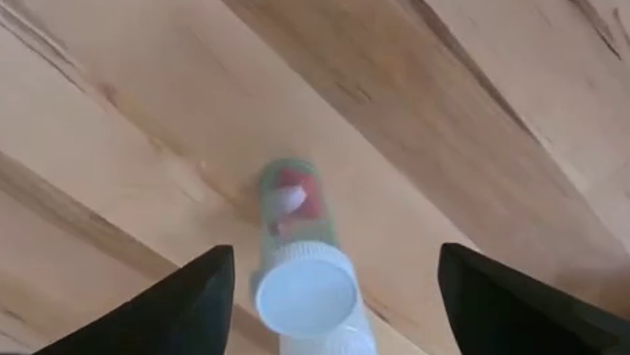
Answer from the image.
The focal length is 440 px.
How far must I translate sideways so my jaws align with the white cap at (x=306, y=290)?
Left: 1.0 cm.
